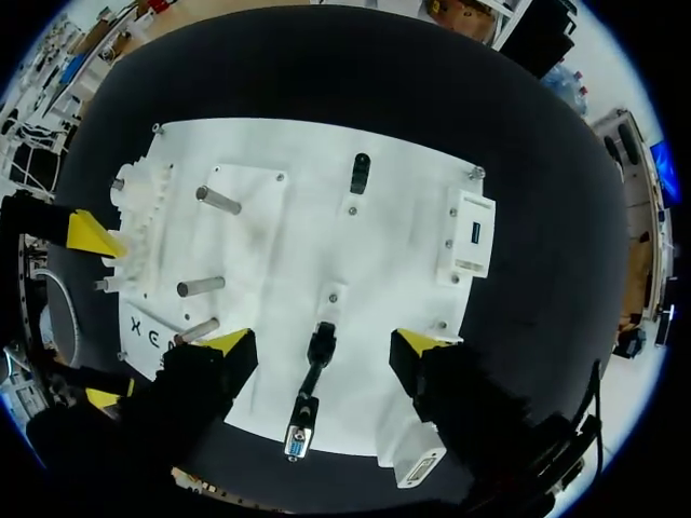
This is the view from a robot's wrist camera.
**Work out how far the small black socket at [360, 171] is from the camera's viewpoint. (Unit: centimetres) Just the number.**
10.3

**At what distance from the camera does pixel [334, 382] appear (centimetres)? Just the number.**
14.0

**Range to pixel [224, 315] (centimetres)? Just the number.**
14.0

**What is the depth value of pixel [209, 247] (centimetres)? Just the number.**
14.2

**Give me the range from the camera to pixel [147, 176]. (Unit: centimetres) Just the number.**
13.0

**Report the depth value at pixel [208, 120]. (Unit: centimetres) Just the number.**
15.0

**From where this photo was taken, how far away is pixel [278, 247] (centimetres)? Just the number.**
14.4

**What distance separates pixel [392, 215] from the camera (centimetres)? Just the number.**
14.1

